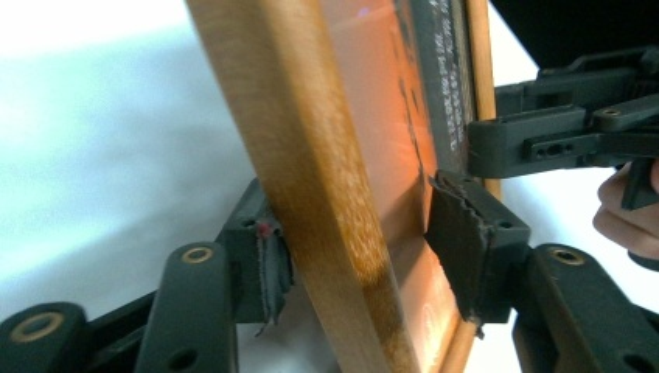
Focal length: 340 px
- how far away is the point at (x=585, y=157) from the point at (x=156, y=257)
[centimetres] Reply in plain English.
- The point at (x=156, y=257) and the point at (x=585, y=157) sit about 16.2 cm from each other.
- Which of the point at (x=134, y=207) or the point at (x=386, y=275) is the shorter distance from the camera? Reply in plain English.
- Looking at the point at (x=134, y=207) and the point at (x=386, y=275), the camera sits closer to the point at (x=386, y=275).
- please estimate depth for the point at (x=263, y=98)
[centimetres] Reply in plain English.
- Seen from the camera, the point at (x=263, y=98) lies at a depth of 6.3 cm.
